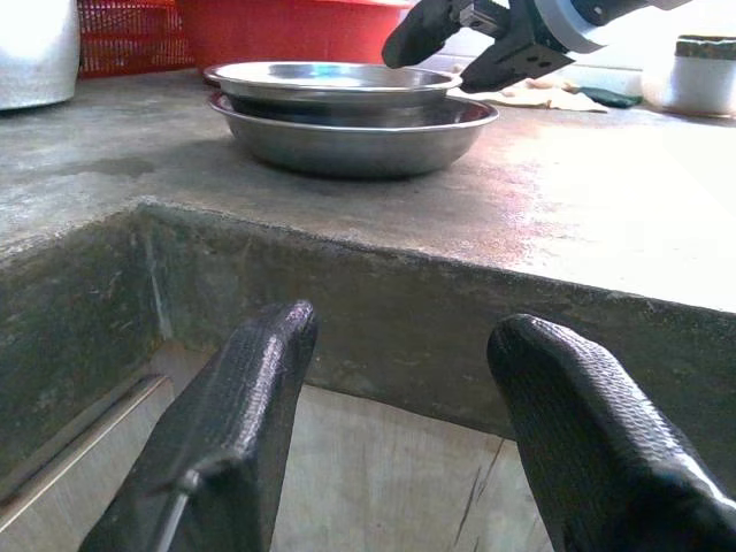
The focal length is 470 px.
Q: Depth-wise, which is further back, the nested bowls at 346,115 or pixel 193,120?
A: Pixel 193,120 is farther.
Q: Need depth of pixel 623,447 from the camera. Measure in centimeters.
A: That's 6.0 centimeters.
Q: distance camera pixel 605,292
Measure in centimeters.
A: I'd estimate 15.3 centimeters.
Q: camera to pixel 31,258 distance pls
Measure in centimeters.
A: Depth: 15.8 centimeters.
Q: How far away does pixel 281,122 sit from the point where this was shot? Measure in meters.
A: Roughly 0.221 meters from the viewpoint.
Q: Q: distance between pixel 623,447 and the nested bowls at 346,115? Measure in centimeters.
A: Roughly 20.7 centimeters.
